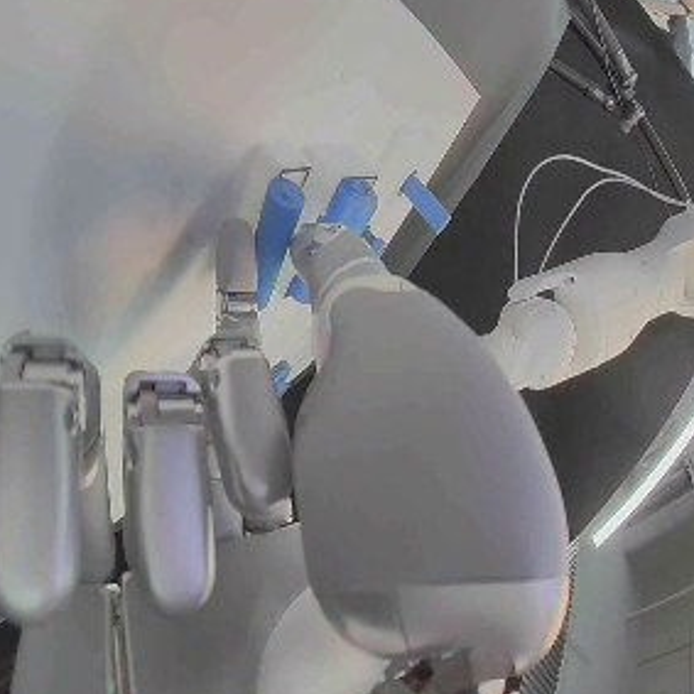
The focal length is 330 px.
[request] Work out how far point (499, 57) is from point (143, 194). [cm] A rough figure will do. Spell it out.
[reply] Thirty-three centimetres.
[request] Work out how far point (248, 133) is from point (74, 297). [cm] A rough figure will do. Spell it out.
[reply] Seven centimetres.
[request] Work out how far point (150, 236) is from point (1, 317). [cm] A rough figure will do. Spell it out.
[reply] Five centimetres.
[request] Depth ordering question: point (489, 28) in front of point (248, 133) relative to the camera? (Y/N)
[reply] N.
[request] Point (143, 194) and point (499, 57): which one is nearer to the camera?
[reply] Point (143, 194).
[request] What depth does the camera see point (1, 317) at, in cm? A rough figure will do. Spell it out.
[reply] Six centimetres.
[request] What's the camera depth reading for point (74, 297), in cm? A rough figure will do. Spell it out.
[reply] Eight centimetres.
